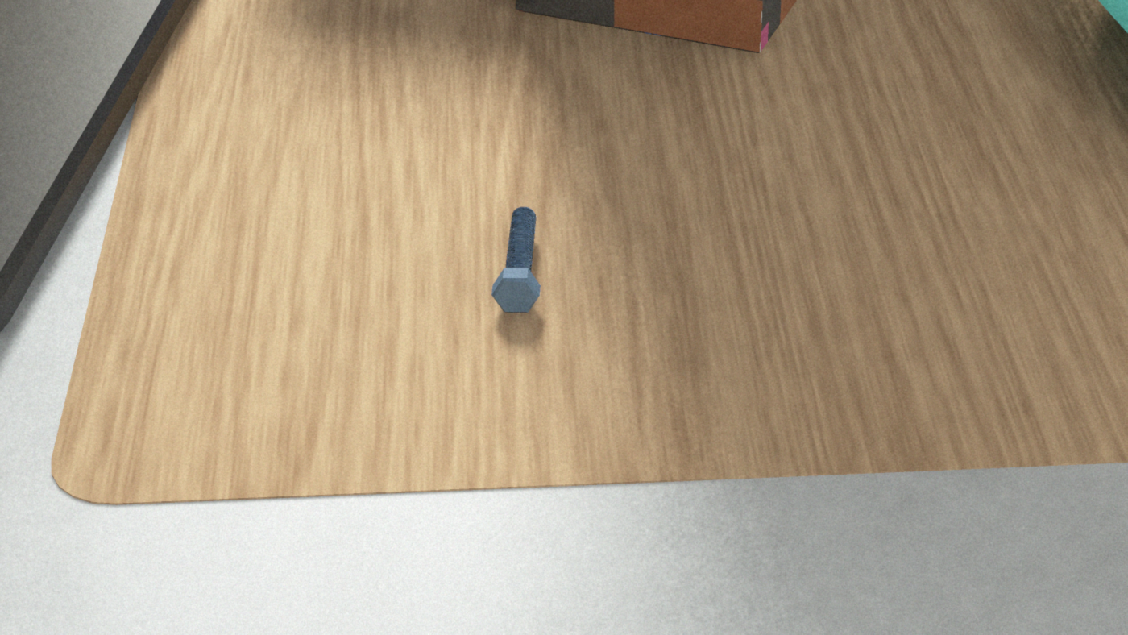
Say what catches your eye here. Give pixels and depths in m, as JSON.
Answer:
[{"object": "bolt", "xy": [516, 271], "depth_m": 0.391}]

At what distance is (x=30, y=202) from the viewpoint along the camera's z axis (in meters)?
0.409

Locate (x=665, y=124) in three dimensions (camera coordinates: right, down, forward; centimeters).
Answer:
(2.2, -4.1, 45.1)

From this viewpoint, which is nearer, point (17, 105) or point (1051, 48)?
point (17, 105)

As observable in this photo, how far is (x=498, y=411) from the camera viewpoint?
0.369 m

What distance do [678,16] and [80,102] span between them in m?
0.135

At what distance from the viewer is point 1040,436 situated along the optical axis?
0.362 m

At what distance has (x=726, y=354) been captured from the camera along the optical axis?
1.254 ft

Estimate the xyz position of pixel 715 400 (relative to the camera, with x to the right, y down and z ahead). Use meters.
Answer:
(0.027, 0.015, 0.371)

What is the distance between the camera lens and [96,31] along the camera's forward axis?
0.468m

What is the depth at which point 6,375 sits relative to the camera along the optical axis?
38.1 centimetres

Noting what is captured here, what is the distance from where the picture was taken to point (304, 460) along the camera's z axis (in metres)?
0.359

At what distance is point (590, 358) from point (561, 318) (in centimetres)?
1.4

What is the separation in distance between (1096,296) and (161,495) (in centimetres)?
17.6

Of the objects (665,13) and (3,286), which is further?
(665,13)

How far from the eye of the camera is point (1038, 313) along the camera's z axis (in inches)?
15.42

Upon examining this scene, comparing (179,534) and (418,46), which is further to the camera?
(418,46)
